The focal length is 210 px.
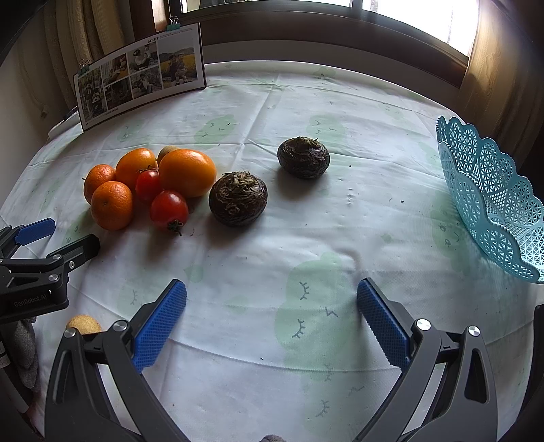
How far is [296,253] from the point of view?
0.127 metres

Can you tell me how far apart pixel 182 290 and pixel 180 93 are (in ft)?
1.179

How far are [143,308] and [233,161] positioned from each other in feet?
0.462

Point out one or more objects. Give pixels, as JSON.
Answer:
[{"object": "turquoise lattice plastic basket", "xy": [490, 200]}, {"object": "small yellowish fruit", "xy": [83, 324]}]

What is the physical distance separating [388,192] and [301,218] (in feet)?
0.272

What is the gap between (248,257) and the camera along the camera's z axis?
126 mm

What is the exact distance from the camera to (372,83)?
0.321m

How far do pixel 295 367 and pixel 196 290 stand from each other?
0.071 metres

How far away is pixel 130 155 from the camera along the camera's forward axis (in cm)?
14.7

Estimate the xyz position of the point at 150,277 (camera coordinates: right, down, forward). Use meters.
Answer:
(-0.078, 0.035, 0.118)

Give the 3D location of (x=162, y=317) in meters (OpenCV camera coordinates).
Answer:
(-0.050, 0.044, 0.082)

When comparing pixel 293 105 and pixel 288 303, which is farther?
pixel 293 105

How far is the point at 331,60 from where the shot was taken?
51.2 cm

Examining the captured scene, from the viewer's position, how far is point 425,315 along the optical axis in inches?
3.80

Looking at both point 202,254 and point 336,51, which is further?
point 336,51

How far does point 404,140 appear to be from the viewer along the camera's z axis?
206 millimetres

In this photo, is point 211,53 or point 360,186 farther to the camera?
point 211,53

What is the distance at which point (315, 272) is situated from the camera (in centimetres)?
11.9
